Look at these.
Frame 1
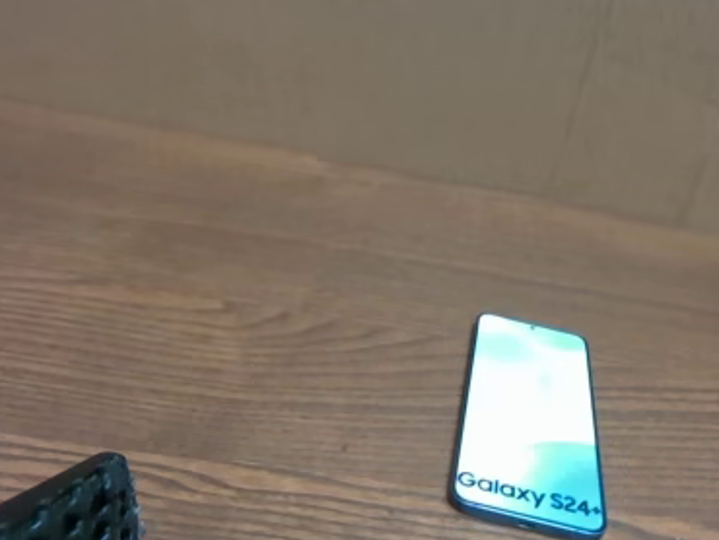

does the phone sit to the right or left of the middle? right
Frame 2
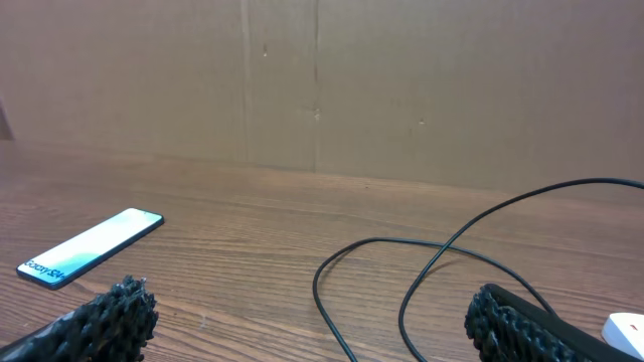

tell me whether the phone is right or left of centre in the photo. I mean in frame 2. left
